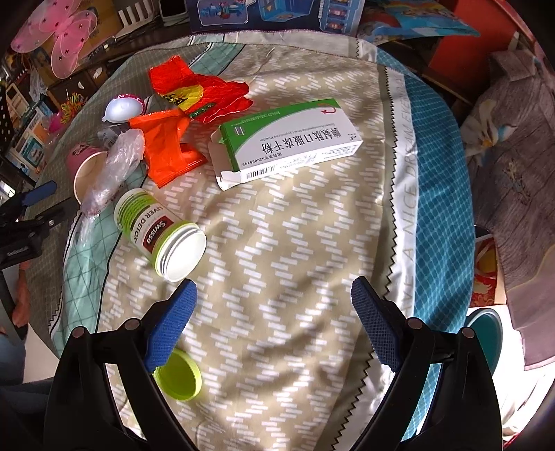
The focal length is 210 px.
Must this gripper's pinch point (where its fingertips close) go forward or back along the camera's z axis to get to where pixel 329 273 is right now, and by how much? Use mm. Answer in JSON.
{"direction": "forward", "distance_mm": 64}

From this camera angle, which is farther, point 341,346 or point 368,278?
point 368,278

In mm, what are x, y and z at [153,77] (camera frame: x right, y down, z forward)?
(-187, -226, 230)

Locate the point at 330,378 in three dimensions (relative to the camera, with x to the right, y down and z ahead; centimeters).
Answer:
(5.2, 14.6, 15.9)

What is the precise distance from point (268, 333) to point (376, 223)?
15.2cm

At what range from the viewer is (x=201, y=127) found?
244 mm

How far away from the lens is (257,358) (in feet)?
0.545

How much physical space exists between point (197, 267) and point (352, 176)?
191mm

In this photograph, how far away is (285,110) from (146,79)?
1.128 ft

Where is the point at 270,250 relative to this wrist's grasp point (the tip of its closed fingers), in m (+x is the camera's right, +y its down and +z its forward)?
(-0.005, -0.012, 0.070)

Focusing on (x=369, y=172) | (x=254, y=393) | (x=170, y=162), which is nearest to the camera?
(x=254, y=393)

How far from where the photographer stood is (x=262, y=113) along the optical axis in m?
0.213

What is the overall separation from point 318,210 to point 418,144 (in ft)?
0.648

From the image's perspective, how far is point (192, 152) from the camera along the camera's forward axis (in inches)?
8.37

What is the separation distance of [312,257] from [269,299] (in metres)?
0.057

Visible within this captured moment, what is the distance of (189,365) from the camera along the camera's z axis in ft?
0.478

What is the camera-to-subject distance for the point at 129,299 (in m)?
0.176

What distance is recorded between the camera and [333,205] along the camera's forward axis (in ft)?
0.703

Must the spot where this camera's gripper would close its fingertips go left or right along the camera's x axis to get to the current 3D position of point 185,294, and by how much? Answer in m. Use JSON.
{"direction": "left", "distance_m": 0.046}

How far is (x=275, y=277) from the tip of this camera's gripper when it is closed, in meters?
0.064

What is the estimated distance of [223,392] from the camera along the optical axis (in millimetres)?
149

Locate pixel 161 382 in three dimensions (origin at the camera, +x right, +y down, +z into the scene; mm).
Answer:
(-112, 155, 145)

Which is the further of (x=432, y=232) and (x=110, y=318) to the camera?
(x=432, y=232)

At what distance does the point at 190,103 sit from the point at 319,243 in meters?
0.215

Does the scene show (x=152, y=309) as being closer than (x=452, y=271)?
Yes

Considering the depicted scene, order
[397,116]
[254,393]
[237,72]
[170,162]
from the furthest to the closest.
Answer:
[237,72]
[397,116]
[170,162]
[254,393]

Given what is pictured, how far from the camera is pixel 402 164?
9.22 inches
